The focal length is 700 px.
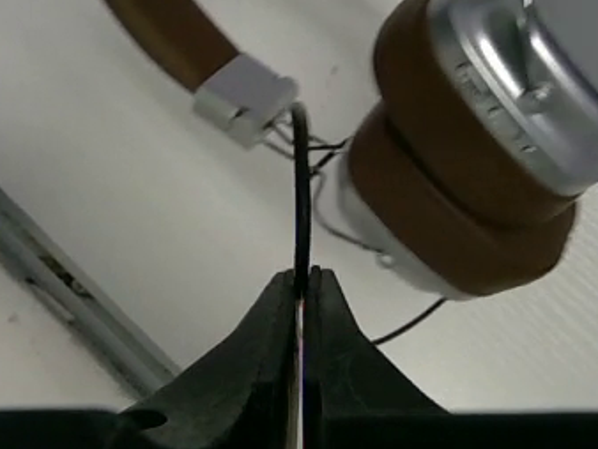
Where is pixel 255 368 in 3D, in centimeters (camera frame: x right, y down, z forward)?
(-0.5, 1.9, 9.1)

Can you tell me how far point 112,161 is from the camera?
1.368ft

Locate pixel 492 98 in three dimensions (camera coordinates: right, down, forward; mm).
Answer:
(45, -29, 158)

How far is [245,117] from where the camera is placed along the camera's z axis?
0.735ft

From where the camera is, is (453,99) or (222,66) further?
(222,66)

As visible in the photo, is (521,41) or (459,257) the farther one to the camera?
(459,257)

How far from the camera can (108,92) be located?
0.41m

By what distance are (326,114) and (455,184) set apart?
0.682 ft

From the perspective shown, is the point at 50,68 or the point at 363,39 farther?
the point at 50,68

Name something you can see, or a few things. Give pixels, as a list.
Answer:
- thin black cable (299, 188)

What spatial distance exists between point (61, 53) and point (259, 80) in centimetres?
23.8

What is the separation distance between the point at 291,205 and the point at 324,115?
5.2 cm

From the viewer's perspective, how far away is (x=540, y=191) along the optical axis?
0.551 feet

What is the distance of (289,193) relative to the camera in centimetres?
38.4

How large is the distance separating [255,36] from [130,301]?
0.562 ft

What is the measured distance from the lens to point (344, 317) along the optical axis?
11.2 cm

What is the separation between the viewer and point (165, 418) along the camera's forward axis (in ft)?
0.24

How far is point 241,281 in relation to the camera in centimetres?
39.7
